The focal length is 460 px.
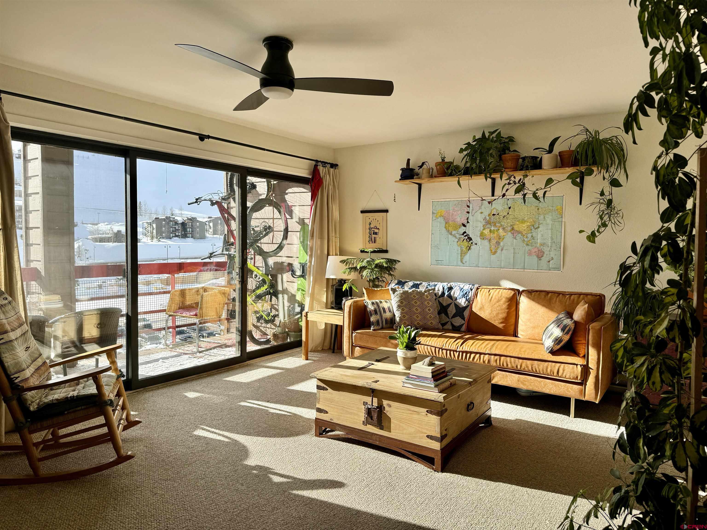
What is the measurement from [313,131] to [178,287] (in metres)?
2.25

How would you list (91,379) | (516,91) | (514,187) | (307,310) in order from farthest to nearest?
(307,310) > (514,187) > (516,91) > (91,379)

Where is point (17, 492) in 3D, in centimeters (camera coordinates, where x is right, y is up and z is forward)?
(-179, -121, 245)

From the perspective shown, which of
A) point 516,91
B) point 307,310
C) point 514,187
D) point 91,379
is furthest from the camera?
point 307,310

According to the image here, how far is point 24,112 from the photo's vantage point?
3.28m

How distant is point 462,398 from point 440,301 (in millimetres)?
1890

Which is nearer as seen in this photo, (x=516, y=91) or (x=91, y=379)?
(x=91, y=379)

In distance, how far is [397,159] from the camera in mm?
5555

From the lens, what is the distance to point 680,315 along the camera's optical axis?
0.95m

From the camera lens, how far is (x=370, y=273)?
5258 mm

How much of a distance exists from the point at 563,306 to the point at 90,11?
4.03 metres

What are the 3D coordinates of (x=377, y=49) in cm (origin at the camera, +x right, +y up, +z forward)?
(15, 136, 289)

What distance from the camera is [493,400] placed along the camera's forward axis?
3.99 m

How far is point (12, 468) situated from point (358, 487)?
2.03m

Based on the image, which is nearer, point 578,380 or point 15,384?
point 15,384

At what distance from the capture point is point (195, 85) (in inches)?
142

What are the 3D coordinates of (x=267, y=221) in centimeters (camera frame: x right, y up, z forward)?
(-100, 51, 534)

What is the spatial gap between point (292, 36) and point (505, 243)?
10.1 ft

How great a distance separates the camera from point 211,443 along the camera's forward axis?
10.0 feet

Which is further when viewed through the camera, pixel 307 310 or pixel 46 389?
pixel 307 310

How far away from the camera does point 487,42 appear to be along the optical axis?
9.07 ft

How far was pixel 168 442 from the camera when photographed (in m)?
3.05

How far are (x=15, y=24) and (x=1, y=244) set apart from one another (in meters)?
1.40
